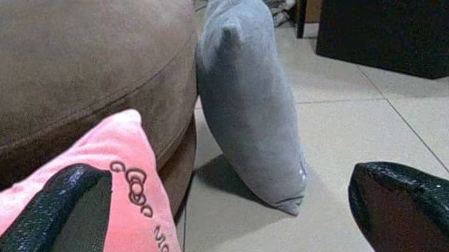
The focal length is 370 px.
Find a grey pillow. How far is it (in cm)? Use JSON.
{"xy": [247, 100], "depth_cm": 54.8}
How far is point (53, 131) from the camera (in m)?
0.342
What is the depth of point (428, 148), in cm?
82.5
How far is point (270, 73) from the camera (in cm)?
54.5
